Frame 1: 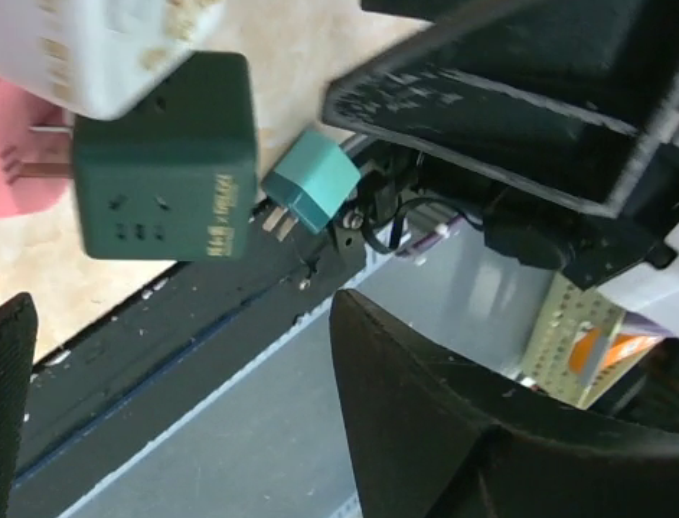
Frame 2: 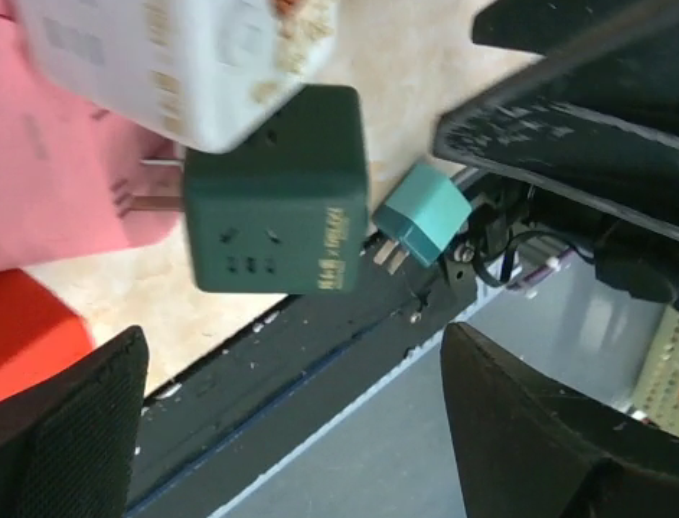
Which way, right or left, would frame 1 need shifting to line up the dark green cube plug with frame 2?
right
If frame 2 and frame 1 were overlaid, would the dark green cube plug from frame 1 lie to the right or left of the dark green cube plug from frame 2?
left
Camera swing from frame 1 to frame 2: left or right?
left
